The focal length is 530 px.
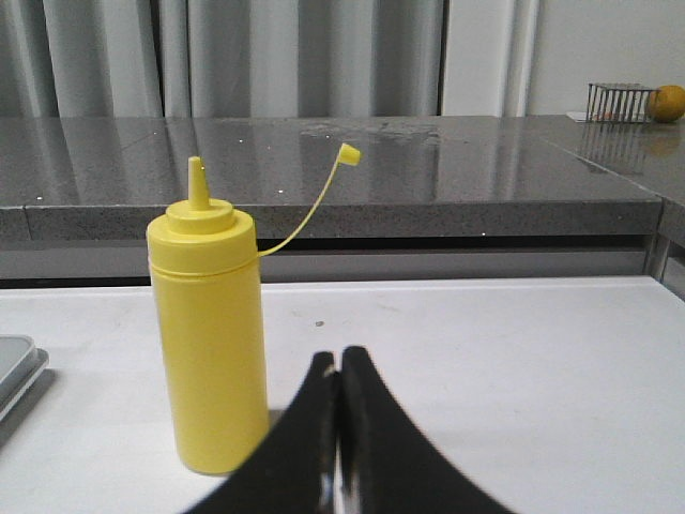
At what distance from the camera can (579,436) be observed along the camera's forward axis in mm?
379

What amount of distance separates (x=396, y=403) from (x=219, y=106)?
115.2 cm

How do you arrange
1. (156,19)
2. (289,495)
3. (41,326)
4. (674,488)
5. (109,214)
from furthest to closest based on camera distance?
1. (156,19)
2. (109,214)
3. (41,326)
4. (674,488)
5. (289,495)

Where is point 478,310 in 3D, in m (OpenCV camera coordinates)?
(0.145, 0.068, 0.550)

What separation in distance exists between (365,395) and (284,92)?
1.126 m

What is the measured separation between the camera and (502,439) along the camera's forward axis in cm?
37.7

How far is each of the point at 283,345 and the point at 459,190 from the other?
0.282 m

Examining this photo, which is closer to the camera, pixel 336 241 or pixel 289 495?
pixel 289 495

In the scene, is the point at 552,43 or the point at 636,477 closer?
the point at 636,477

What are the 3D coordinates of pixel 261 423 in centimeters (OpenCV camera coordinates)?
(-5.2, 11.9, 35.4)

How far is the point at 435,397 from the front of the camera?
0.420 metres

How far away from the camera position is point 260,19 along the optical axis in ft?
3.692

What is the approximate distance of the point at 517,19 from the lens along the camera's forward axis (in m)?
1.084

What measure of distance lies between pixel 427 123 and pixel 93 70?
28.27 inches

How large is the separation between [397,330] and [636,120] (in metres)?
0.866

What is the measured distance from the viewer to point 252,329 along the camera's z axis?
1.055 ft

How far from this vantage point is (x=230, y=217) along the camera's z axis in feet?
0.989

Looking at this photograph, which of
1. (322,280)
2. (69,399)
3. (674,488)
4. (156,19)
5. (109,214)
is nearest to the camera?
(674,488)

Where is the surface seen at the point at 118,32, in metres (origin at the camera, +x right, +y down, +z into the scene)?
(-0.449, -0.430, 1.080)

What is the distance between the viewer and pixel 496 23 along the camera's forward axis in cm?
108.4

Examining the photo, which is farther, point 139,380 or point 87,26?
point 87,26

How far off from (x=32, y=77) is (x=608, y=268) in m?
1.125

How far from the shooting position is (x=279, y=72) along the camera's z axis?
1.141 m
